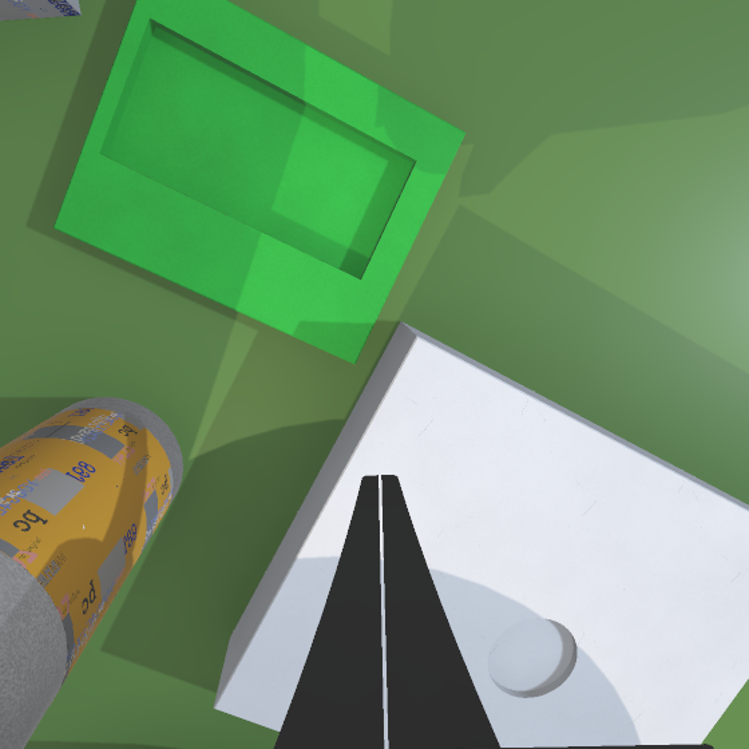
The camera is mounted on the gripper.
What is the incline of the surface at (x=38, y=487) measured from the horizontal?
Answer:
Around 90°.
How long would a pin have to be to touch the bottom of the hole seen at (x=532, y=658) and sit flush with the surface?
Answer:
Around 3 millimetres.
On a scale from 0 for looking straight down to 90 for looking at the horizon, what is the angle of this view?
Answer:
Around 14°.
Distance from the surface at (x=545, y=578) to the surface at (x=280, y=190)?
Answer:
Around 166 millimetres.
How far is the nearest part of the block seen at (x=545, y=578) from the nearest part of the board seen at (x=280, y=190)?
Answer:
Around 9 millimetres.
